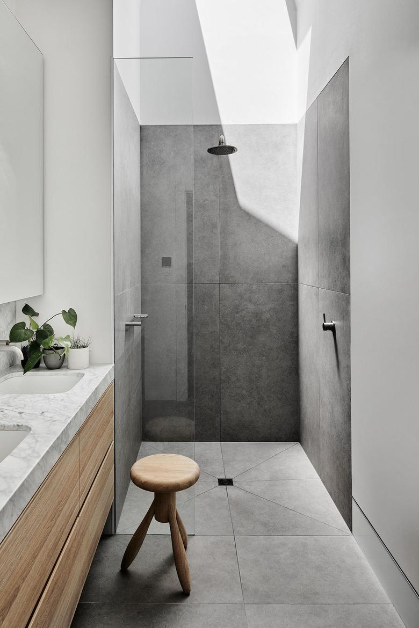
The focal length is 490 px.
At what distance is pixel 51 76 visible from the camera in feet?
7.48

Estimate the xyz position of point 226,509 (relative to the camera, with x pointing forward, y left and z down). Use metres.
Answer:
(2.65, -0.09, 1.06)

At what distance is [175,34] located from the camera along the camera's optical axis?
361cm

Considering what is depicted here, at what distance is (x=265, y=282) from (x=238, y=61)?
5.36 feet

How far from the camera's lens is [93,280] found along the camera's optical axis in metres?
2.30

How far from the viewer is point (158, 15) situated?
359 cm

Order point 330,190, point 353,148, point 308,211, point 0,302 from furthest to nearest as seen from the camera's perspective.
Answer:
point 308,211 > point 330,190 > point 353,148 > point 0,302

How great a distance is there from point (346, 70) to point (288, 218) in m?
1.37

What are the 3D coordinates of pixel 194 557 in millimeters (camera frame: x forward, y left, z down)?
(2189, 66, 1092)

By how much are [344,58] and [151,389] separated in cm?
185

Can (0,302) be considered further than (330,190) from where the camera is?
No

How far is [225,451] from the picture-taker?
3.52m

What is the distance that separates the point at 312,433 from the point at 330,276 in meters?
1.12

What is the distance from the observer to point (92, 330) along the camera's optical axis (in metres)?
2.31

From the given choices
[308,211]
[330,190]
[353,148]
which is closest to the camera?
[353,148]

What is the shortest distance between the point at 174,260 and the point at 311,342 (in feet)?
4.39

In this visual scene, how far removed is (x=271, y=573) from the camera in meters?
2.08

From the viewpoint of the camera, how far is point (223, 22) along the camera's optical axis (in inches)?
141

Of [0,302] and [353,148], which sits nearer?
[0,302]

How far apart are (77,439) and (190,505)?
3.33 ft

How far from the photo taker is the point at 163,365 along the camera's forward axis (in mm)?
2305

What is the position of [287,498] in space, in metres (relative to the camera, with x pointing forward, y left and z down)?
(2.78, -0.44, 1.05)

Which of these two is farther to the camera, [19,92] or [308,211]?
[308,211]
